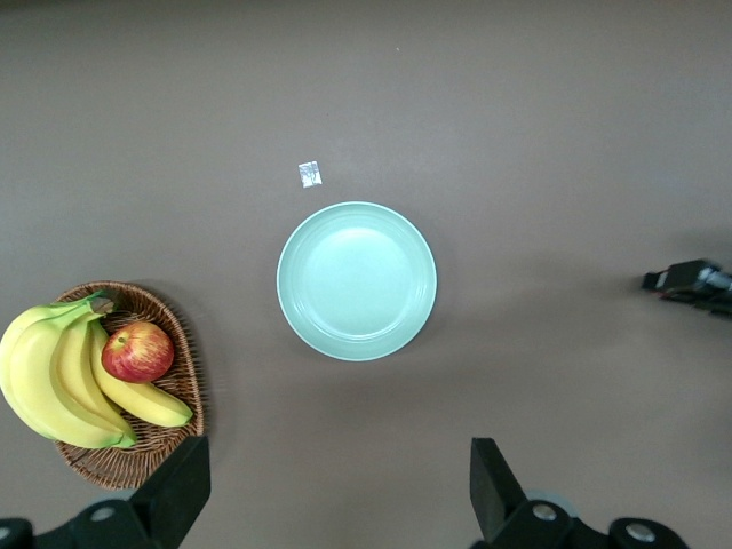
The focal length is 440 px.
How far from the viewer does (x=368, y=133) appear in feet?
1.815

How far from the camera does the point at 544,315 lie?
569mm

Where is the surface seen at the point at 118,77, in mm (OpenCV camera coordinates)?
(-318, -256, 555)

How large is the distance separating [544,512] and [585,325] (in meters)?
0.522

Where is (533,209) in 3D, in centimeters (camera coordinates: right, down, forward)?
(20.6, -8.8, 55.7)

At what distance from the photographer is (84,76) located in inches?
21.91

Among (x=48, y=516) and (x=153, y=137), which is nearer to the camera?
(x=153, y=137)

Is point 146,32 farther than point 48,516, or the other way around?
point 48,516

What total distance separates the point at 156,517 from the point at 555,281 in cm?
54.1

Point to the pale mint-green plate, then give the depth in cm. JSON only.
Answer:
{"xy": [356, 280], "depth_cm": 56.7}

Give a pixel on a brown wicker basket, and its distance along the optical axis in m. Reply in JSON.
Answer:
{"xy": [181, 353], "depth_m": 0.570}

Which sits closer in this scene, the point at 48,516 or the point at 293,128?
the point at 293,128

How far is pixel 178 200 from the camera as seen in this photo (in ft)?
1.867

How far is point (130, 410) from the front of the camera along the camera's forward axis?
550 millimetres

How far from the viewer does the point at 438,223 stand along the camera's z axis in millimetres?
562

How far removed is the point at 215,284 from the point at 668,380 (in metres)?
0.604

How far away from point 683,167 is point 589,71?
167mm

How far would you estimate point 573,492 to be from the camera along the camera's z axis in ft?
1.937

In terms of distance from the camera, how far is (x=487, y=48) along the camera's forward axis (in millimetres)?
538

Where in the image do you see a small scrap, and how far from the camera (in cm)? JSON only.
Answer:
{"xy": [308, 174], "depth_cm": 56.0}
